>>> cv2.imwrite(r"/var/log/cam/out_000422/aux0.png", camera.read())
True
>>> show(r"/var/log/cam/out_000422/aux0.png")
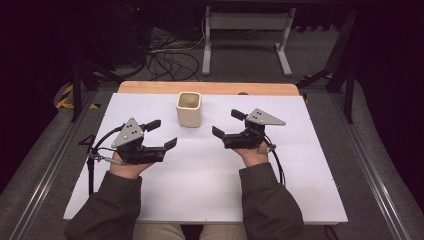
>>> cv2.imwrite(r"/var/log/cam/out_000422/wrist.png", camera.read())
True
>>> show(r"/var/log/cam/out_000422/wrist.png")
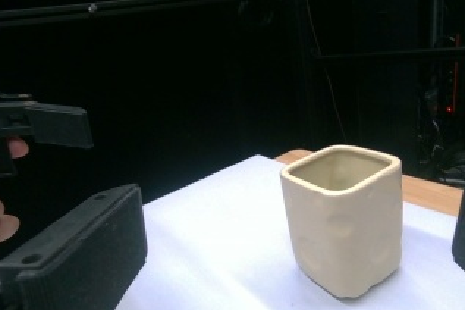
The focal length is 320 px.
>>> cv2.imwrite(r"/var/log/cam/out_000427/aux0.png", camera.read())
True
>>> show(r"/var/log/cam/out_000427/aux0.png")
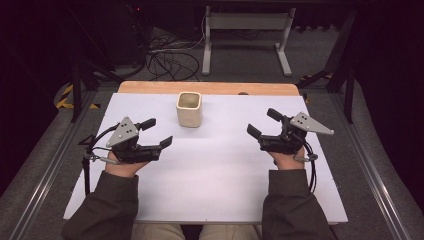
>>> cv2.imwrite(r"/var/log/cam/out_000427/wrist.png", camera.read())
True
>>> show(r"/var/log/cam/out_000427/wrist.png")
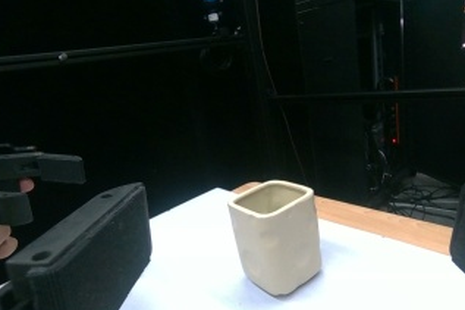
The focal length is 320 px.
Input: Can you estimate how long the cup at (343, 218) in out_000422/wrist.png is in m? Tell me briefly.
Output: Lengthwise, the cup at (343, 218) in out_000422/wrist.png comes in at around 0.136 m.
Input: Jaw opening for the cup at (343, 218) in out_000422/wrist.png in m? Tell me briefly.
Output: The cup at (343, 218) in out_000422/wrist.png has a width of 0.096 m.
